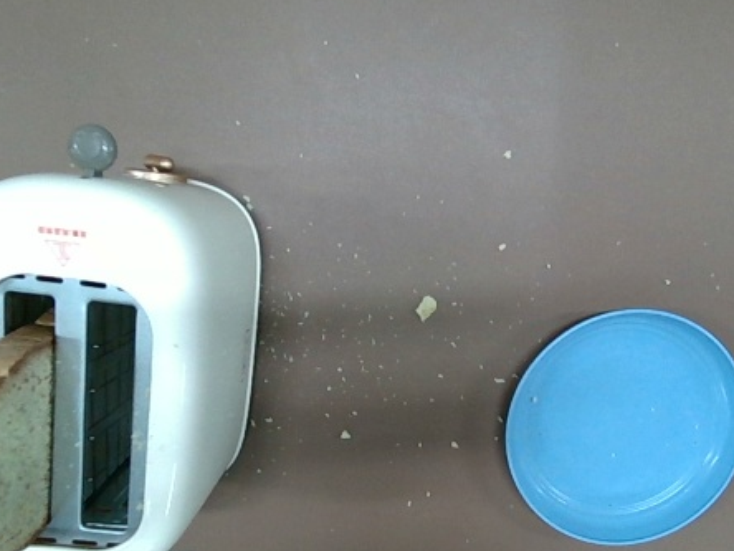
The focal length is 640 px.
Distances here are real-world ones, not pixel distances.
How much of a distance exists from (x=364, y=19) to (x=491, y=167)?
142mm

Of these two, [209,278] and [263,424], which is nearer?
[209,278]

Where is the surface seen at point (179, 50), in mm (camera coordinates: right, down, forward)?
(-133, -160, 487)

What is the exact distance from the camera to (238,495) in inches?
20.75

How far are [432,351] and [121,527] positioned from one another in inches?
9.94

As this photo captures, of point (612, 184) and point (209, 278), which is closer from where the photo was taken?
point (209, 278)

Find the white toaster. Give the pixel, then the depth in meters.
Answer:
(100,361), 0.380 meters

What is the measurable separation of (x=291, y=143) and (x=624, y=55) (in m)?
0.26

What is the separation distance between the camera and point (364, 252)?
50.0 centimetres

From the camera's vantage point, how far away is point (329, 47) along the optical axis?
0.48 metres

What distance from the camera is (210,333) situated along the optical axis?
369 mm

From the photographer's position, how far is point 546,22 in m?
0.48

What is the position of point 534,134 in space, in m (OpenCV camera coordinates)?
(0.128, -0.106, 0.486)

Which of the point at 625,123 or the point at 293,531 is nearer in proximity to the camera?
the point at 625,123

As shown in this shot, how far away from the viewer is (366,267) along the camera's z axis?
0.50m

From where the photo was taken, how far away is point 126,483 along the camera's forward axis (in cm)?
41.7

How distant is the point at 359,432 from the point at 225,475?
0.12m

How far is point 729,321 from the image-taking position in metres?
0.50
